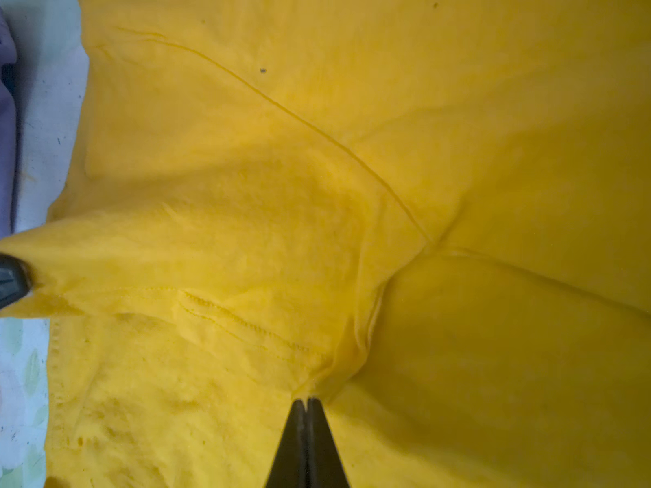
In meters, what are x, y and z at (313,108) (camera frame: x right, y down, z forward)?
(-0.005, -0.050, 0.111)

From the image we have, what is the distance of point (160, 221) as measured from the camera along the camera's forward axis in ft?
0.351

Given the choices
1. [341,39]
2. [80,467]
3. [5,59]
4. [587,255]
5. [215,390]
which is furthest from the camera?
[5,59]

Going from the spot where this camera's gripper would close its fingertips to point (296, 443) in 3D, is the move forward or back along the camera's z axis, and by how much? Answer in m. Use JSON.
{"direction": "back", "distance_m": 0.023}

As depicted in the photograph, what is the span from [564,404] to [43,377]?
0.303 m

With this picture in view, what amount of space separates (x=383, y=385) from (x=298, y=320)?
41 millimetres

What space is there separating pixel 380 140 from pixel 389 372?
82 mm

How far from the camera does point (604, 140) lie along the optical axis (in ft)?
0.275

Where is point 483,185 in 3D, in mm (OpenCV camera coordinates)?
(51, -17, 94)

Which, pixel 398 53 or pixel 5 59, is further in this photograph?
pixel 5 59

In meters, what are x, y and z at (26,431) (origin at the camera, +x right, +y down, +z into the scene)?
(-0.234, 0.137, 0.189)

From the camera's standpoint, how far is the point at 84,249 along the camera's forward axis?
0.106 m

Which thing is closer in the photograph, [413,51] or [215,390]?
[413,51]

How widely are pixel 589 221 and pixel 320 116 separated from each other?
0.093 meters

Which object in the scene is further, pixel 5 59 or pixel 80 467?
pixel 5 59

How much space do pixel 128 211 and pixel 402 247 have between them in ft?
0.364

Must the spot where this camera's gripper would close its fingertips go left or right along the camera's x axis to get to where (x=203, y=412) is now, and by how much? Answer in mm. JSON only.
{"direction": "left", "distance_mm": 54}

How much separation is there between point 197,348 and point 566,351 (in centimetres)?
14.8

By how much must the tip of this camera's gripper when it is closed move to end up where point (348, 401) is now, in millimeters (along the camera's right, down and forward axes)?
(17, 5, 17)

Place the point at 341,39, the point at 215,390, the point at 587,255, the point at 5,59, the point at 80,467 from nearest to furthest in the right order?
the point at 587,255
the point at 341,39
the point at 215,390
the point at 80,467
the point at 5,59

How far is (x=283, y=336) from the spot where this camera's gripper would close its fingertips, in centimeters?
3.1

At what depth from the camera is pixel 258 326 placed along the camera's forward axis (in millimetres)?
117

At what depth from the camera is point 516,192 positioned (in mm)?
93

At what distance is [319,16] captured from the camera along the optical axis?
10.9 centimetres

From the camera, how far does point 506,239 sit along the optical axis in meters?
0.094

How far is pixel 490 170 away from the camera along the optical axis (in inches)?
3.68

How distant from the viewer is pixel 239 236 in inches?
4.15
